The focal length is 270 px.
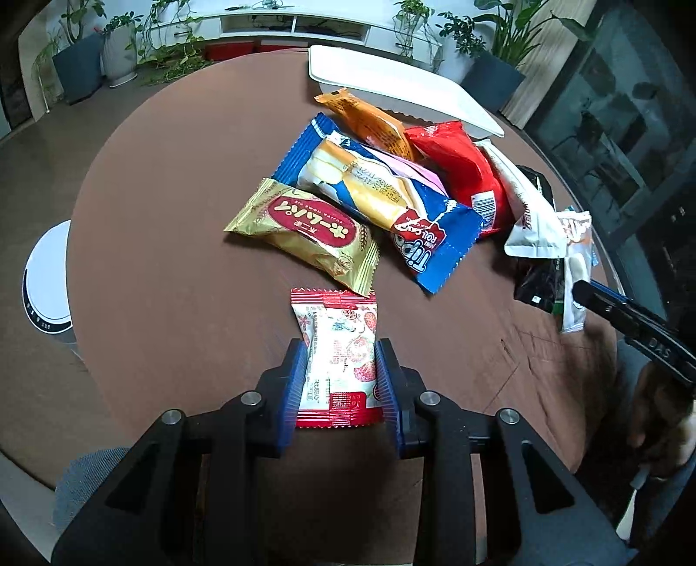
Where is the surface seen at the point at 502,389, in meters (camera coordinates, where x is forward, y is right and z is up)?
(0.166, 0.123, -0.083)

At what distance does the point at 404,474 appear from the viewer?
0.127 meters

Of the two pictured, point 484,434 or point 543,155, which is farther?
point 543,155

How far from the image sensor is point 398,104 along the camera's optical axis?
0.278 metres

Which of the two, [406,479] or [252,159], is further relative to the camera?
[252,159]

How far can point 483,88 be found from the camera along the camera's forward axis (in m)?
1.764

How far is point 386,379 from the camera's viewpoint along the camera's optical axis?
0.308 feet

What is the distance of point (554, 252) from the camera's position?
0.186 m

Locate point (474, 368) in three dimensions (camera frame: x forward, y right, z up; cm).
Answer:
(17.3, 9.8, -6.5)

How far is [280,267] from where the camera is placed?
174 mm

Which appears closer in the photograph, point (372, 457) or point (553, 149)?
point (372, 457)

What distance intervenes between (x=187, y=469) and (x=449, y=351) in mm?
173

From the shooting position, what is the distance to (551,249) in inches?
7.36

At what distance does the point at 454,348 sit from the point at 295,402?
13.3cm

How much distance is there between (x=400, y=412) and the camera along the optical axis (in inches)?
2.95

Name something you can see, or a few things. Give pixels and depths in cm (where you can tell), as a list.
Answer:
- blue roll-cake packet (378, 196)
- gold packet (304, 230)
- round brown table (173, 261): 16.0 cm

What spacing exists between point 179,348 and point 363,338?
110 millimetres

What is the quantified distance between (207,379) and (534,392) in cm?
24.4
